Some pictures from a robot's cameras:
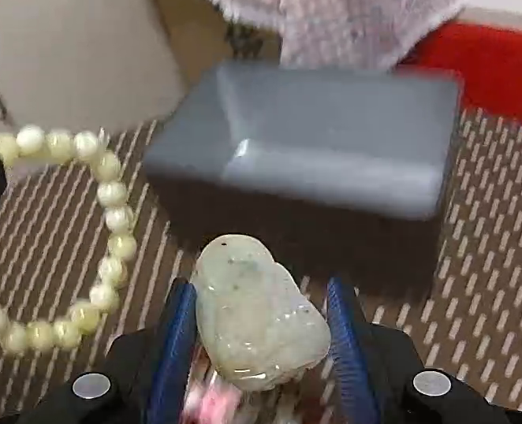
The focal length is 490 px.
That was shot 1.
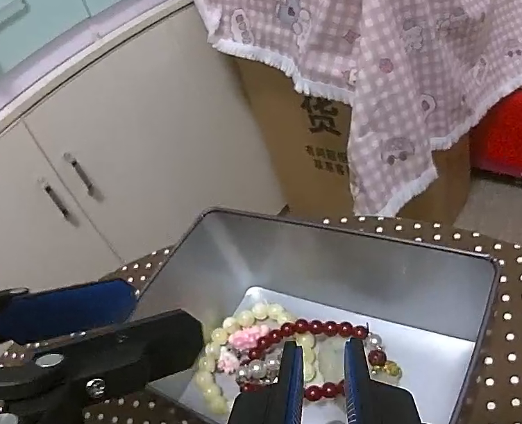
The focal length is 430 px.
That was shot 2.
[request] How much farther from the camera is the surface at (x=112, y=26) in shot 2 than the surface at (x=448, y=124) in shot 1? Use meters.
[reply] 0.670 meters.
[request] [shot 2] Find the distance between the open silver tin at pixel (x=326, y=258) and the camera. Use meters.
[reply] 0.195 meters.
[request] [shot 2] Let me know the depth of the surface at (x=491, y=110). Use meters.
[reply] 1.021 meters.
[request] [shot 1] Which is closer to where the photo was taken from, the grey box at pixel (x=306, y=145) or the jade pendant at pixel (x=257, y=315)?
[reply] The jade pendant.
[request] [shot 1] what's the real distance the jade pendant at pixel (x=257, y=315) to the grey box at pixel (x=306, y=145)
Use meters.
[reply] 0.197 meters.
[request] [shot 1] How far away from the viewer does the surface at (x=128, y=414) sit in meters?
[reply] 0.078 meters.
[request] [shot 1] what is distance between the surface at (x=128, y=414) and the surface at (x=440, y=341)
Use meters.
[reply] 0.169 meters.
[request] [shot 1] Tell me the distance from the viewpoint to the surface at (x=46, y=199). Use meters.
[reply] 0.333 meters.
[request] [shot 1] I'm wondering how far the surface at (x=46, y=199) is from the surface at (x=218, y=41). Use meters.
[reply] 0.801 meters.
